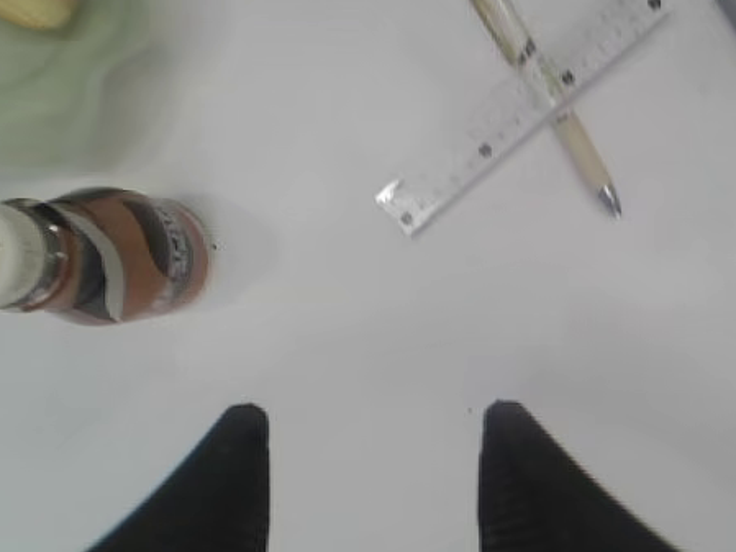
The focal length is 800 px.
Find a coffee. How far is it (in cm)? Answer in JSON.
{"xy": [82, 253], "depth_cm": 27.5}
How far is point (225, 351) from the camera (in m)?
0.400
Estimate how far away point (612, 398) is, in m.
0.382
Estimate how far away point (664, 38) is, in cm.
38.2
